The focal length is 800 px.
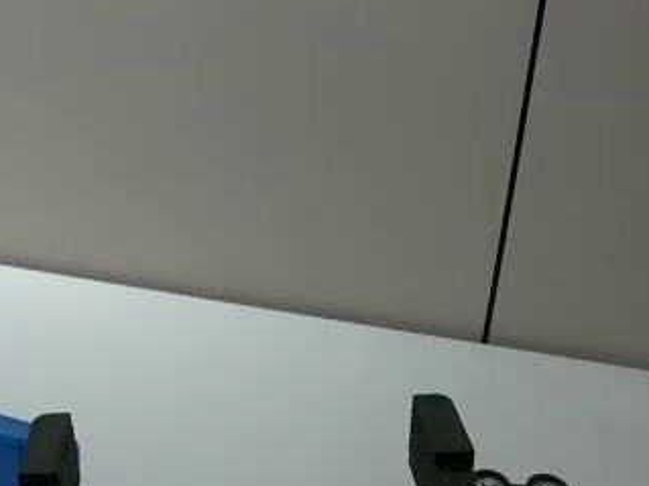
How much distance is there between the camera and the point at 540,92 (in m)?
0.524

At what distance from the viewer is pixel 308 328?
585mm

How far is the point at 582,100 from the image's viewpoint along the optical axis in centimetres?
52.1

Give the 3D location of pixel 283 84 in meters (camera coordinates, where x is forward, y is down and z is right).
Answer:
(0.552, -0.110, -0.029)

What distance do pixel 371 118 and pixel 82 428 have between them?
0.904ft

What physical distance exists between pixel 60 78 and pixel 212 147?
127 mm

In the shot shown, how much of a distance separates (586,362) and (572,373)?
0.79 inches

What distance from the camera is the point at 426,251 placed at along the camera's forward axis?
0.582m

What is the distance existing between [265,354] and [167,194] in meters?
0.146

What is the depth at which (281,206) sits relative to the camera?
1.929ft

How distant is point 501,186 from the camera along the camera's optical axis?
1.816 feet

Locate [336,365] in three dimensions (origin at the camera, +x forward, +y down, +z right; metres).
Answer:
(0.549, 0.082, 0.007)

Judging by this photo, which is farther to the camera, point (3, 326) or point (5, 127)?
point (5, 127)

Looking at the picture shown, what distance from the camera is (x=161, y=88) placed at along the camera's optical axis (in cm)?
56.8

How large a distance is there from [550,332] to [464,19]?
0.228 metres

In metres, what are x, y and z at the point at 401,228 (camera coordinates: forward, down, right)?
(0.578, -0.010, 0.053)

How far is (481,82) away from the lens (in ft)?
1.734

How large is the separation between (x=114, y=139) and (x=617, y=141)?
13.58 inches

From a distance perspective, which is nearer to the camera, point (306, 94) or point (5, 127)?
point (306, 94)

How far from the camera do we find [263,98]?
0.559 m
